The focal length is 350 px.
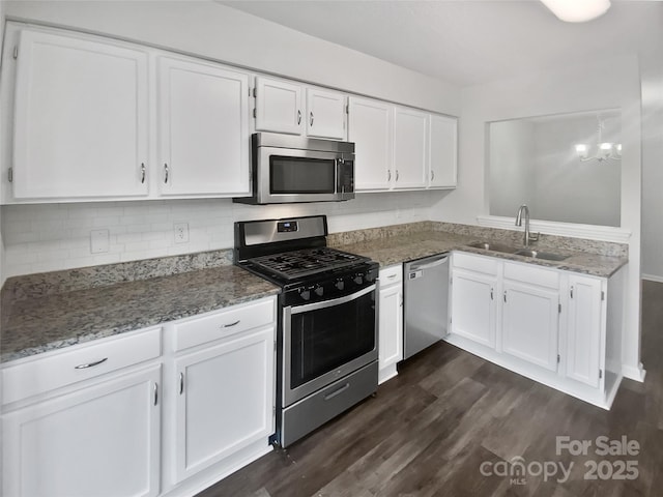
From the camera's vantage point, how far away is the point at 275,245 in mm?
2592

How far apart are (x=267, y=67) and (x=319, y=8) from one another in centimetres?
45

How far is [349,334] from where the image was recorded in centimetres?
230

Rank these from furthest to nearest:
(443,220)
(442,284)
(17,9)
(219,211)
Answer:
(443,220) > (442,284) > (219,211) > (17,9)

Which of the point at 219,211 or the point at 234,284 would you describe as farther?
the point at 219,211

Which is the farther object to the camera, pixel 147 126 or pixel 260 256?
pixel 260 256

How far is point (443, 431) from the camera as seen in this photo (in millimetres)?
2223

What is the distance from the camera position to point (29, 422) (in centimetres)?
128

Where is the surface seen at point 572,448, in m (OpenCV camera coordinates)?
(1.42, 1.18, 2.08)

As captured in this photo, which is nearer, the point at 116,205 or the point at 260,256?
the point at 116,205

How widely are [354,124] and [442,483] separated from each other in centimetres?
239

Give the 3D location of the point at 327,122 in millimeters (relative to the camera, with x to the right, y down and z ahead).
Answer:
(-26, -906, 2541)

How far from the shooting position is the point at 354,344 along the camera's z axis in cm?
234

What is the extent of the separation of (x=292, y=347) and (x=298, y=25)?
6.53 feet

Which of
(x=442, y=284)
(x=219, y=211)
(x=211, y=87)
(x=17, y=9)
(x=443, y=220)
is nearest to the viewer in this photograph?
(x=17, y=9)

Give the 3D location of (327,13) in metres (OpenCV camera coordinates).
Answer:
(-0.02, -1.39, 2.09)

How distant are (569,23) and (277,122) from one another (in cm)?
190

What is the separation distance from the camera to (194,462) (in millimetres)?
1734

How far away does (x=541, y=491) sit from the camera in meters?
1.80

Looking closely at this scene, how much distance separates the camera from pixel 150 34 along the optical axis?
5.80 ft

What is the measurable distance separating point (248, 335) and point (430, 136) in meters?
2.61

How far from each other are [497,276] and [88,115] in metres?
2.96

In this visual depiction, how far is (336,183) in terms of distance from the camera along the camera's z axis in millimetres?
2574
